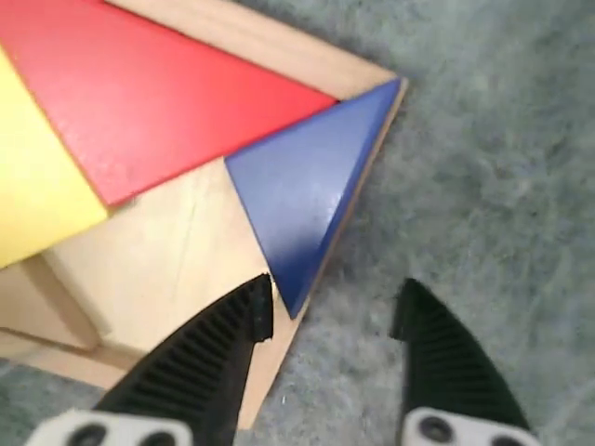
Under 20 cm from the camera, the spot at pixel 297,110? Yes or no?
yes
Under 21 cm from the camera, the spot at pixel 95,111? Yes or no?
yes
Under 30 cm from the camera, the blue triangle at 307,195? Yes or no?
yes
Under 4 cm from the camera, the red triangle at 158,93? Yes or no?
no
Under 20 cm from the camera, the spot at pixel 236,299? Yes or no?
yes
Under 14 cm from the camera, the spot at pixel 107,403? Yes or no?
yes
